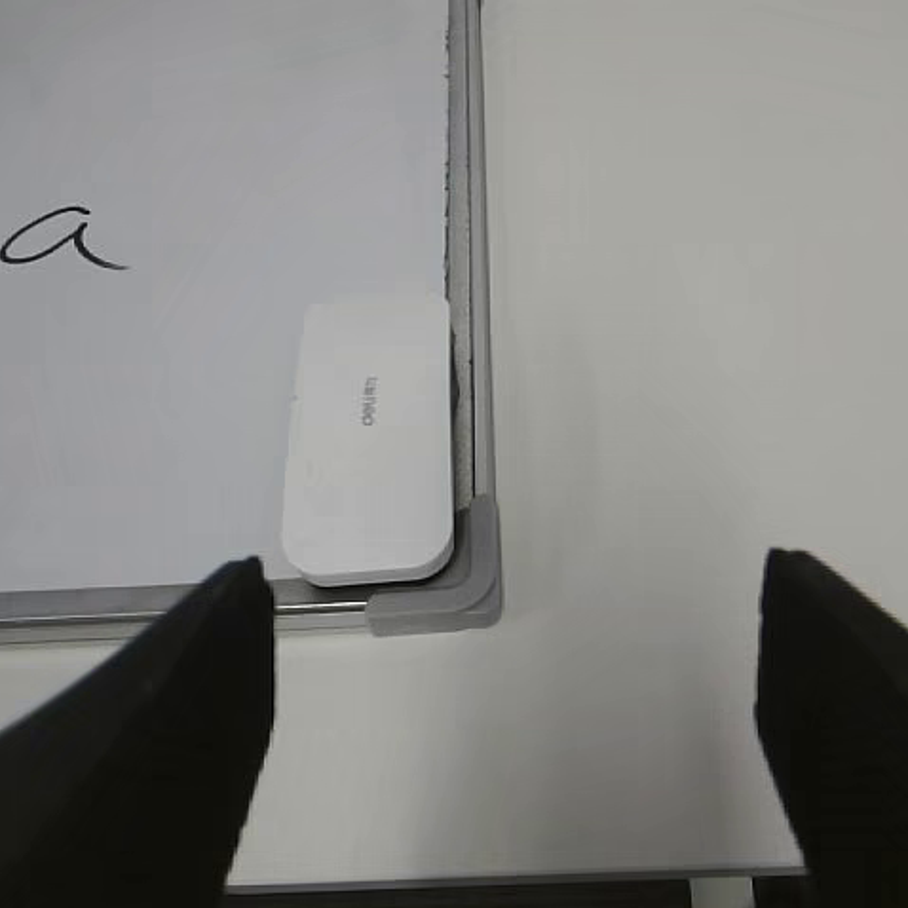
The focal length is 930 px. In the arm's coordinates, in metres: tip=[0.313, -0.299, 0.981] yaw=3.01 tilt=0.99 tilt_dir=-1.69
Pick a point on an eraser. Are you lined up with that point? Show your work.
Eraser: pixel (375, 437)
Spot straight below the gripper: (512, 850)
Error right in the picture ≈ -0.050 m
Error up in the picture ≈ 0.143 m
Picture right, in the arm's axes = (cos(yaw), sin(yaw)) = (cos(3.01), sin(3.01)) = (-0.991, 0.131)
Picture up, in the arm's axes = (-sin(yaw), cos(yaw)) = (-0.131, -0.991)
Move = error right × picture right + error up × picture up = -0.050 × (-0.991, 0.131) + 0.143 × (-0.131, -0.991) = (0.031, -0.148) m
Goal = tip + move = (0.313, -0.299) + (0.031, -0.148) = (0.344, -0.447) m
Length of the move = √(0.031² + (-0.148)²) = 0.151 m
Lined up (within 0.02 m)? 0.151 ≥ 0.02, so no
